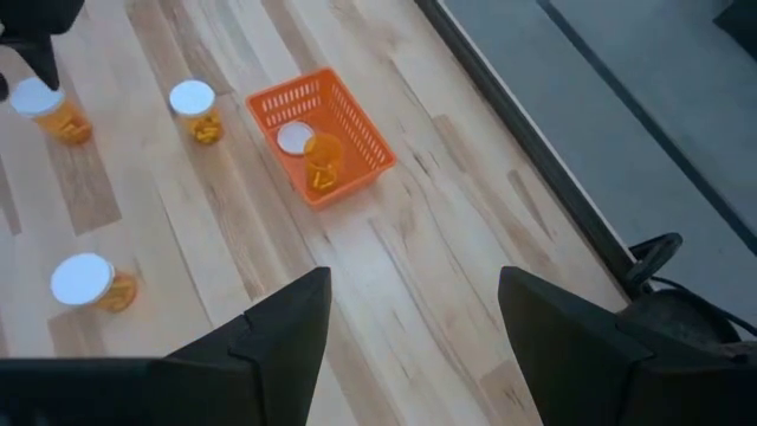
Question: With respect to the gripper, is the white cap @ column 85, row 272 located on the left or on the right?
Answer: Left.

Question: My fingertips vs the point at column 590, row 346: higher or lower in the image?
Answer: Higher.

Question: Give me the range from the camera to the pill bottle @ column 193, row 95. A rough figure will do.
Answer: 41 centimeters.

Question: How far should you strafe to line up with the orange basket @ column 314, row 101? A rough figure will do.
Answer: 10 centimeters left.

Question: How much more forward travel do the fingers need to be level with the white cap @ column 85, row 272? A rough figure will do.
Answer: 19 centimeters.

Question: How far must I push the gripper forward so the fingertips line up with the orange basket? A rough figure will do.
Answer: 41 centimeters.

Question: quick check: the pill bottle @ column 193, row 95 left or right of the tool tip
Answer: Left.

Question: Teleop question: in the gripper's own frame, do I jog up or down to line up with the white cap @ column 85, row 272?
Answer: Down.

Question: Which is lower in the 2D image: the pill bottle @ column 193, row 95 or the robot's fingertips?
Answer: The robot's fingertips.

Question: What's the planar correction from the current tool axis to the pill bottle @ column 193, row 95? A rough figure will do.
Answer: 21 centimeters left, then 3 centimeters up.

